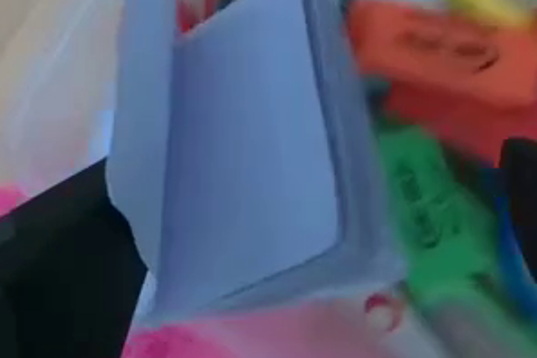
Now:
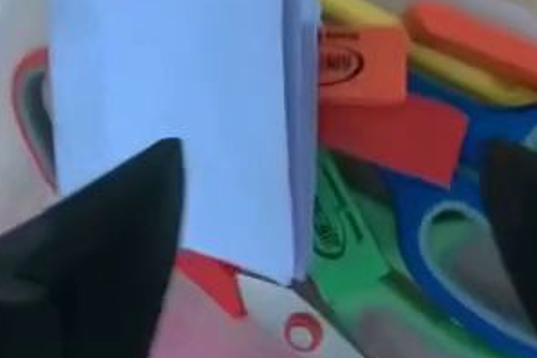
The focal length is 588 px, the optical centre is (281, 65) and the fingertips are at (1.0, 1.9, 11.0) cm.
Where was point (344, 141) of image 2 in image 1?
[462, 135]
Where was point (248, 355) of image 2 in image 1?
[326, 329]
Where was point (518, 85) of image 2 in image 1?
out of view
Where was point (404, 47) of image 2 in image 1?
[536, 46]
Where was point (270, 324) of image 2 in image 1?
[350, 300]
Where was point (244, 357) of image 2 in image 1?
[322, 330]
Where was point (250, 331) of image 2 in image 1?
[328, 305]
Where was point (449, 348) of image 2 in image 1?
[526, 349]
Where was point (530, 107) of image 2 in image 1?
out of view
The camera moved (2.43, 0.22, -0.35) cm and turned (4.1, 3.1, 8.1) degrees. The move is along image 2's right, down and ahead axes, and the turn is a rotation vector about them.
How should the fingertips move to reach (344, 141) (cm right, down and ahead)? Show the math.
Match in image 1: (462, 135)
Lens distortion: small
Corrected for the turn = (462, 135) rotated by (-4.1, -3.1, -8.1) degrees = (440, 153)
Shift in x = 440 − 344 = 96 px
Pixels from centre = 440 − 281 = 159 px
Depth = (focal length × move right − pixels from centre × move ahead) / shift = (588 × 2.43 − 159 × (-0.35)) / 96 = (1428.84 − (-55.65)) / 96 = 1484.49 / 96 = 15.5 cm
Right of the camera = (x − centre x) × depth / focal length = (344 − 281) × 15.5 / 588 = 1.7 cm
Down from the camera = (y − centre y) × depth / focal length = (141 − 65) × 15.5 / 588 = 2.0 cm
From the fingertips = (right, down, depth) − fingertips = (1.7, 2.0, 15.5) − (1.0, 1.9, 11.0) = (0.7, 0.1, 4.5) cm
Between the fingers? no
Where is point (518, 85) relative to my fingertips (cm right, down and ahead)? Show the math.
Match in image 1: out of view, so can't triangulate
Depth ≈ 15.6 cm
Right of the camera = (x − centre x) × depth / focal length = (518 − 281) × 15.6 / 588 = 6.3 cm
Down from the camera = (y − centre y) × depth / focal length = (85 − 65) × 15.6 / 588 = 0.5 cm
From the fingertips = (right, down, depth) − fingertips = (6.3, 0.5, 15.6) − (1.0, 1.9, 11.0) = (5.3, -1.4, 4.6) cm
Between the fingers? no
